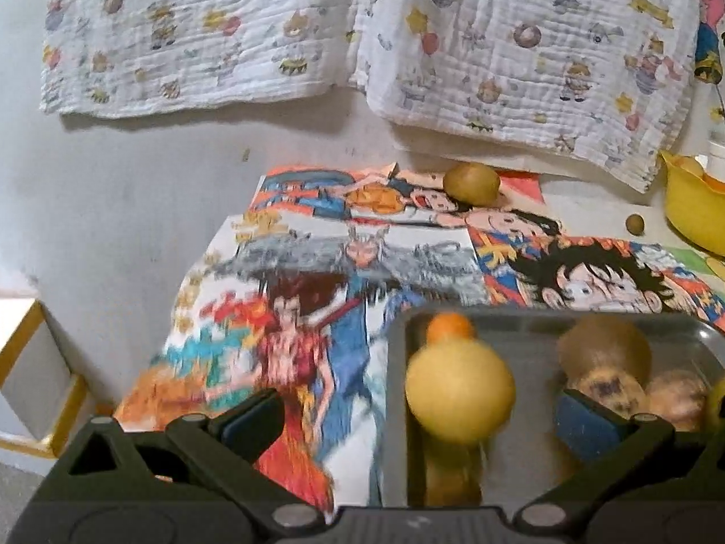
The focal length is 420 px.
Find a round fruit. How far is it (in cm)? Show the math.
Location: (448, 325)
Endpoints: (427, 329), (471, 323)
Size in the image = sqrt((471 - 427)^2 + (329 - 323)^2) = 44 px
Actual size ≈ 2.9 cm
Depth = focal length * actual size / size in the image = 420 * 2.9 / 44 = 27.7 cm
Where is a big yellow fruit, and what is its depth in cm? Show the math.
Location: (461, 392)
Endpoints: (423, 347), (495, 431)
Size in the image = sqrt((495 - 423)^2 + (431 - 347)^2) = 111 px
Actual size ≈ 5.9 cm
Depth = focal length * actual size / size in the image = 420 * 5.9 / 111 = 22.3 cm
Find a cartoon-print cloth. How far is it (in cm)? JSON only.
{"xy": [540, 20], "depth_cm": 43.6}
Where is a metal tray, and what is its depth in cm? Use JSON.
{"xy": [524, 459], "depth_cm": 22.2}
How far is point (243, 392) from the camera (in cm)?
24.4
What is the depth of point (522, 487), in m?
0.206
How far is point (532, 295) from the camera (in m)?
0.368
